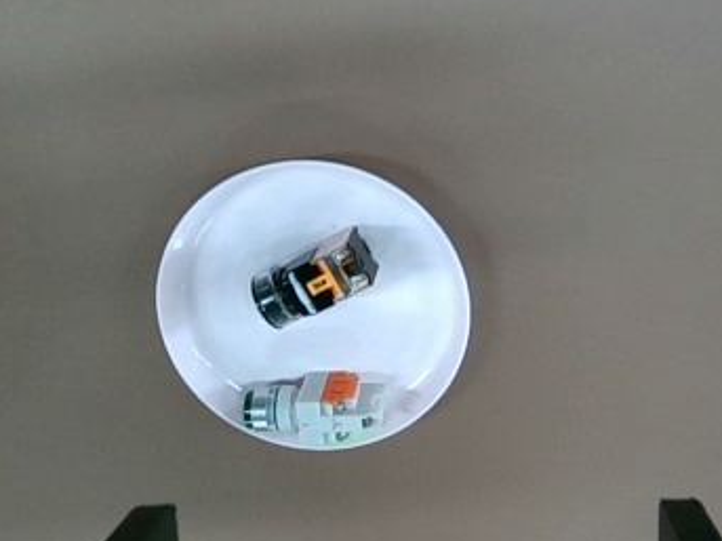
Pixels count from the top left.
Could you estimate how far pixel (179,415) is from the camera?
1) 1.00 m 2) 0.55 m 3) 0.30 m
2) 0.55 m
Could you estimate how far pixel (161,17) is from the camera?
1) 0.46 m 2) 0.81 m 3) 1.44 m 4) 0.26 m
1) 0.46 m
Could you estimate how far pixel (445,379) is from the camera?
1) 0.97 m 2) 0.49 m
2) 0.49 m
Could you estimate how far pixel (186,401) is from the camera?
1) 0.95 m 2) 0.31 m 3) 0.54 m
3) 0.54 m
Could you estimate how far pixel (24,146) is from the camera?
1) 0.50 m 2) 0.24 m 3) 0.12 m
1) 0.50 m
